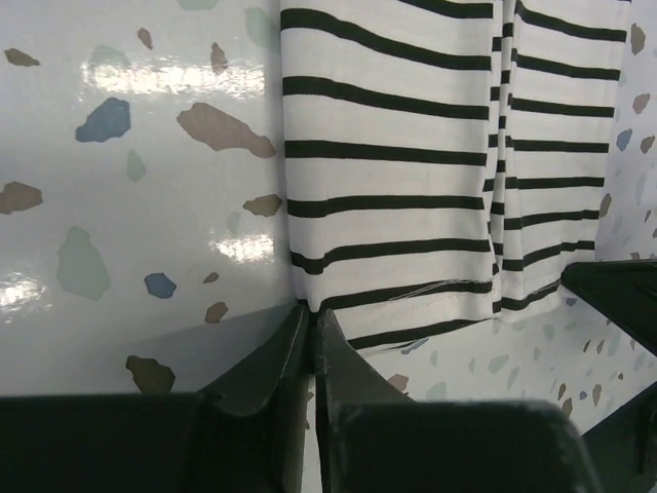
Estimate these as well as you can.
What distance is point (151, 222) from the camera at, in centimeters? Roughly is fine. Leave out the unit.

12

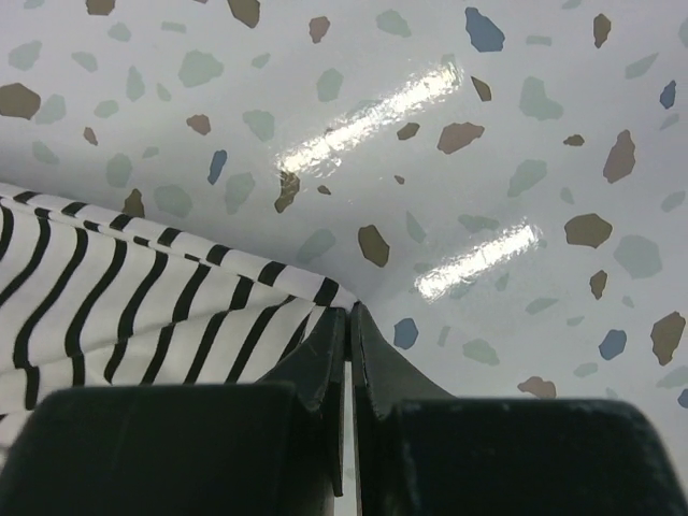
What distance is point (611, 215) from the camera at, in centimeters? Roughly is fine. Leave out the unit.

19

